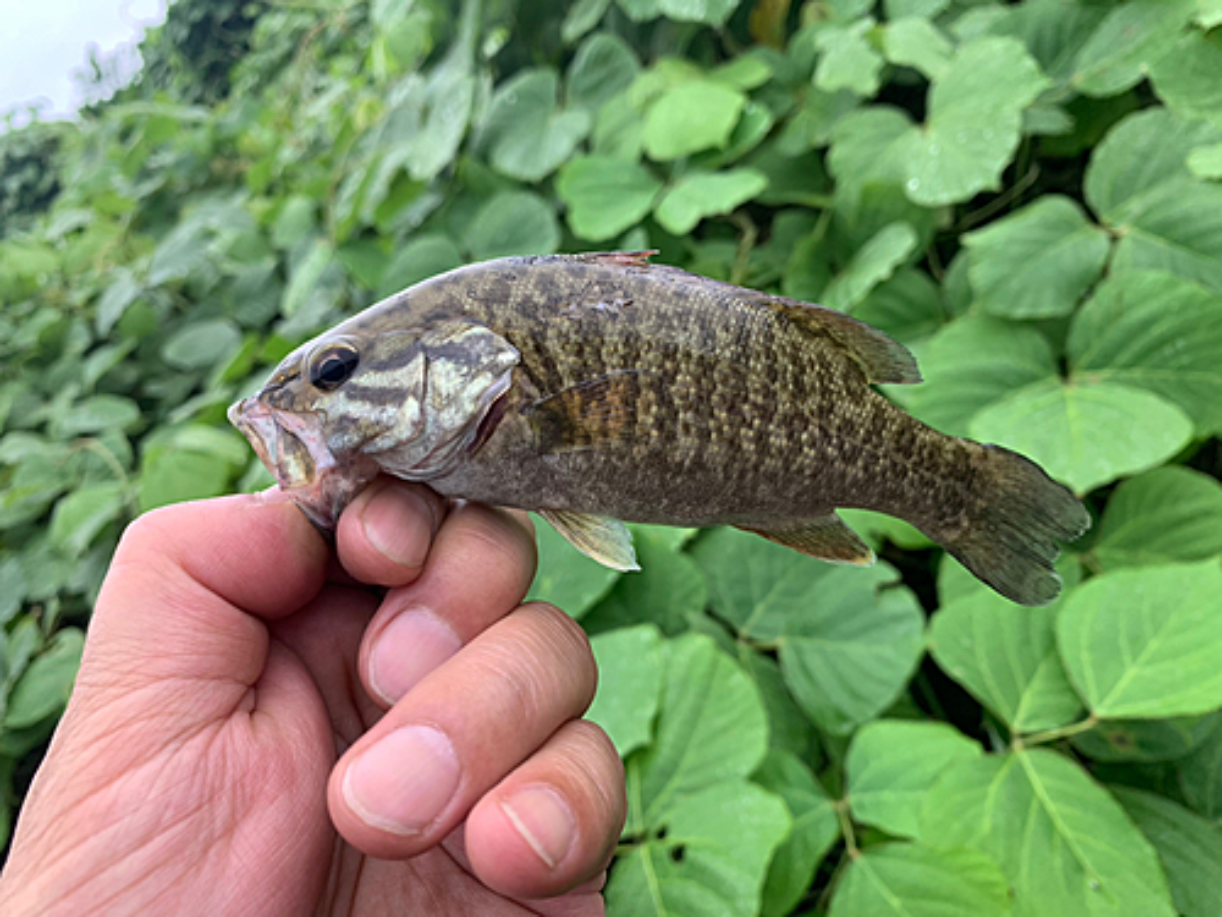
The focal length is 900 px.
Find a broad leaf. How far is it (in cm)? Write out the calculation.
Position in the image: (817, 624)
Edges: (700, 541), (905, 683)
Size in pixels = √((905 - 700)² + (683 - 541)²) = 249 px
Actual size ≈ 9.6 cm
Distance from the camera = focal length · actual size / size in pixels = 900 · 9.6 / 249 = 34.7 cm
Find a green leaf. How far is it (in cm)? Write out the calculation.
Position in the image: (1086, 429)
Edges: (971, 424), (1191, 436)
Size in pixels = √((1191 - 971)² + (436 - 424)²) = 220 px
Actual size ≈ 7.5 cm
Distance from the camera = focal length · actual size / size in pixels = 900 · 7.5 / 220 = 30.7 cm
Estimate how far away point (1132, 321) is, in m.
0.327
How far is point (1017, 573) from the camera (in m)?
0.200
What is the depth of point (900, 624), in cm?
33.4
